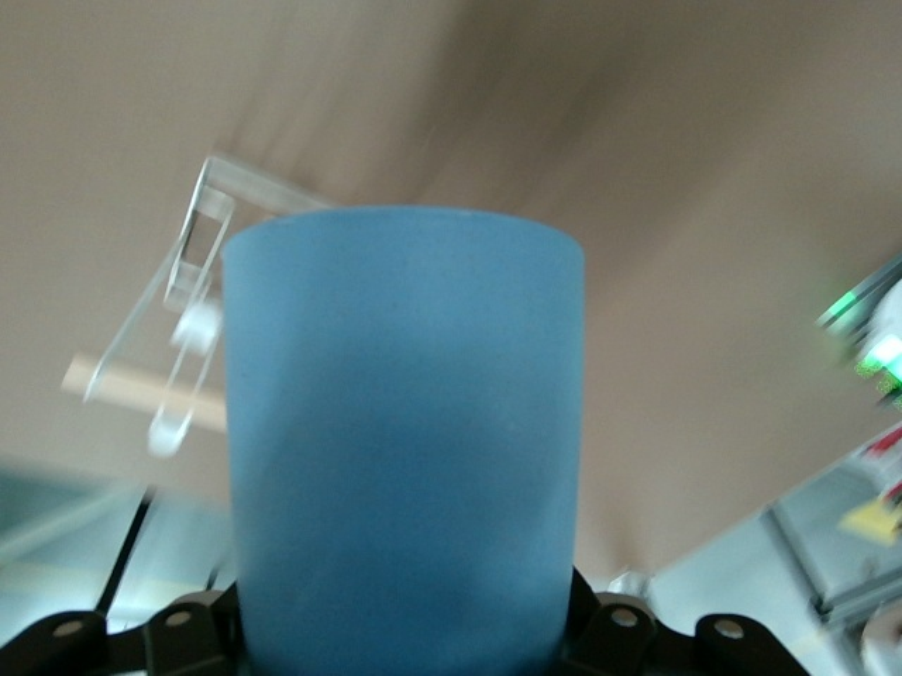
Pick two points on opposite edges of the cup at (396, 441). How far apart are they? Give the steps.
True size ≈ 7.0 cm
Edge pixels: (229, 441), (579, 441)
Size in the image = 579 − 229 = 350 px
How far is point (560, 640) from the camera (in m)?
0.114
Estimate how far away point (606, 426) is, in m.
0.653
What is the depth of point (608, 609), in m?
0.114
